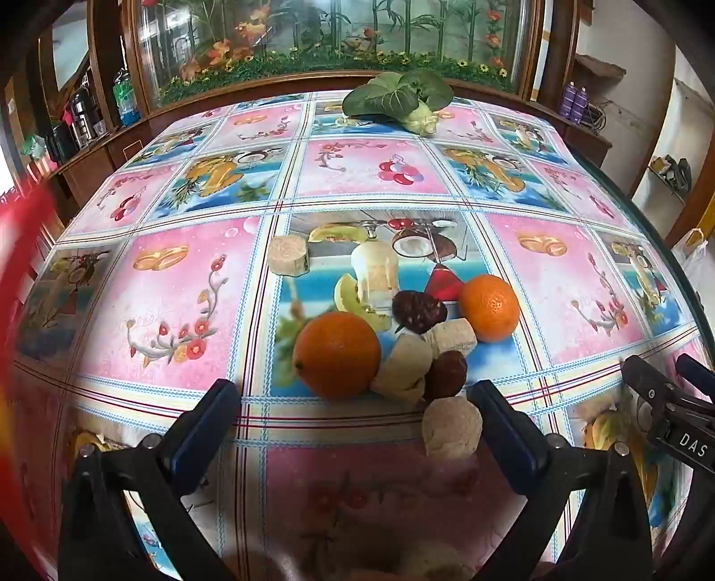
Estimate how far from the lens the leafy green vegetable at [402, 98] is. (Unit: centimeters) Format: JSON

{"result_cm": 25.9}

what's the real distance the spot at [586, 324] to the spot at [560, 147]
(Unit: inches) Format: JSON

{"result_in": 16.7}

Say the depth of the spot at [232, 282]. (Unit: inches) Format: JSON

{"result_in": 5.8}

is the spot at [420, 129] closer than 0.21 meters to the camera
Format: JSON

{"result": false}

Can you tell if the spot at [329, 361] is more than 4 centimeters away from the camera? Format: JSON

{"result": true}

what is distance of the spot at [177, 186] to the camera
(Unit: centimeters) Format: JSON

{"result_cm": 22.4}

